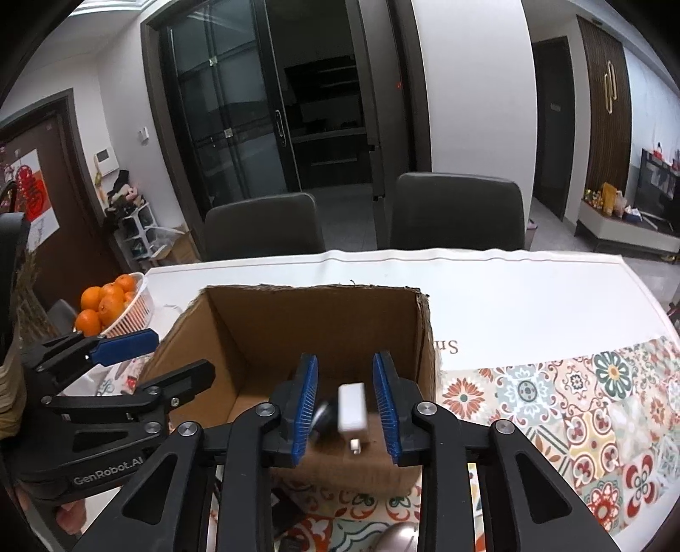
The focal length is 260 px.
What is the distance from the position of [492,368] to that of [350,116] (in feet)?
10.587

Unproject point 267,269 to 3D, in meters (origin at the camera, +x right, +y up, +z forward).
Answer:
(-0.170, 0.051, 0.565)

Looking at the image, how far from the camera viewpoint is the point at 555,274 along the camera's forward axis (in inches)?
16.07

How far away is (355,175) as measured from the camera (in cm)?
299.0

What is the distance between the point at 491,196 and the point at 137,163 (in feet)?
6.806

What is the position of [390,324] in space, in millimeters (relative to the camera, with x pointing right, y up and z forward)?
(43, -30, 241)

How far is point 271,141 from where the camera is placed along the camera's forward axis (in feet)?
4.106

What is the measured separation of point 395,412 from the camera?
7.6 cm

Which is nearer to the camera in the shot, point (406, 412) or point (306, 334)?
point (406, 412)

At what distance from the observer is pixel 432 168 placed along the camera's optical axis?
113.0cm

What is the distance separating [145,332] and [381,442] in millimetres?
234

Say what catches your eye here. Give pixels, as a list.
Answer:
- white charger block (352, 408)

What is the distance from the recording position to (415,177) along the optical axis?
63.7cm

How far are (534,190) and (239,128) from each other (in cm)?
338.2

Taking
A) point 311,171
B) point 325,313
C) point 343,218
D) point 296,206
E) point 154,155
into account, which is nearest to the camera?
point 325,313

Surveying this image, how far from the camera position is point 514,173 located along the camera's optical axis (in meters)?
1.049

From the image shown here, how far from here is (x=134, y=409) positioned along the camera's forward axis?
0.078 m

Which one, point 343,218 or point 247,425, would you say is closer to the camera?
point 247,425
